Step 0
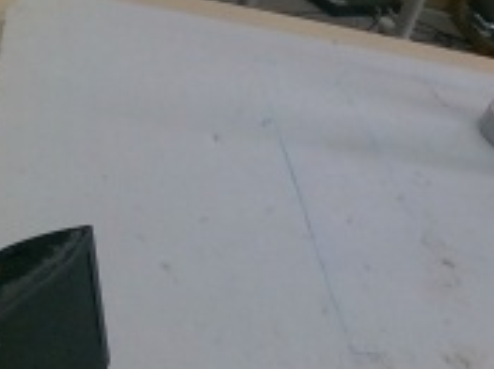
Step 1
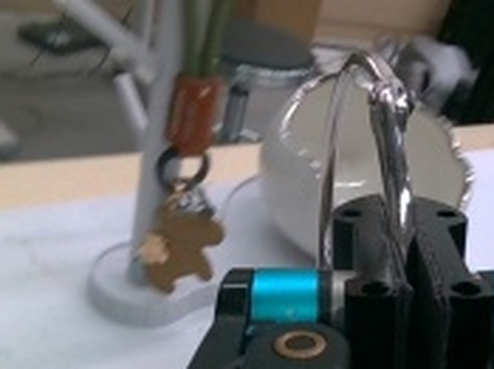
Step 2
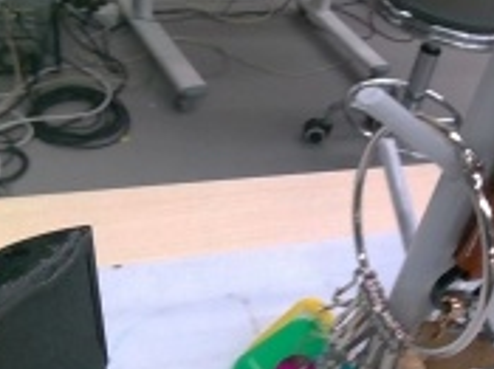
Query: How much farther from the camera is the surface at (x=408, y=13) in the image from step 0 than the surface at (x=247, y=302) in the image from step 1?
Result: 2008 mm
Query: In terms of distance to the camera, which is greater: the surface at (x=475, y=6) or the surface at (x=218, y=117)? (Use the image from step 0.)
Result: the surface at (x=475, y=6)
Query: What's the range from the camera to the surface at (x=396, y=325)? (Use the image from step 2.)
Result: 240 mm
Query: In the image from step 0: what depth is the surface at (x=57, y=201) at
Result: 240 mm
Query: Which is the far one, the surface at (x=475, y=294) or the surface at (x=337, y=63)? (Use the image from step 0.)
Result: the surface at (x=337, y=63)
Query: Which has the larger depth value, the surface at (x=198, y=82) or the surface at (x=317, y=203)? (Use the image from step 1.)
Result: the surface at (x=317, y=203)
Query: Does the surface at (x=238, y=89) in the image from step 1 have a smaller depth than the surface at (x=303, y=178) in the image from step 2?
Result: no
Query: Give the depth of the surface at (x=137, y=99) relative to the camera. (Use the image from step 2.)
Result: 1597 mm
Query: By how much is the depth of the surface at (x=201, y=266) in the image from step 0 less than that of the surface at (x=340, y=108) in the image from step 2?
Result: 1465 mm
